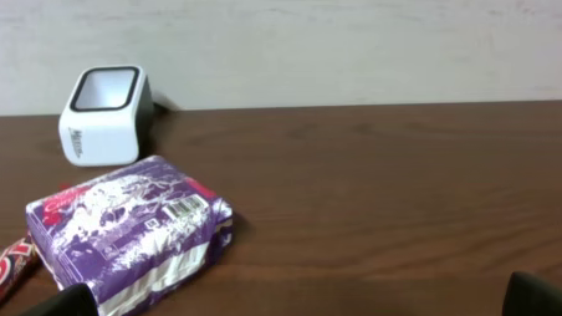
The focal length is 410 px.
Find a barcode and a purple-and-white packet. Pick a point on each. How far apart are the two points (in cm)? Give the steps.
Barcode: at (189, 205), depth ≈ 30.8 cm
Purple-and-white packet: at (134, 228), depth ≈ 28.3 cm
Difference across the image ≈ 3.5 cm
Depth difference = 30.8 - 28.3 = 2.5 cm
Total distance = √(difference across the image² + depth difference²) = √(3.5² + 2.5²) = 4.3 cm
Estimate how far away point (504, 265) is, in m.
0.321
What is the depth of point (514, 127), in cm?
53.1
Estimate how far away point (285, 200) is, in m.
0.407
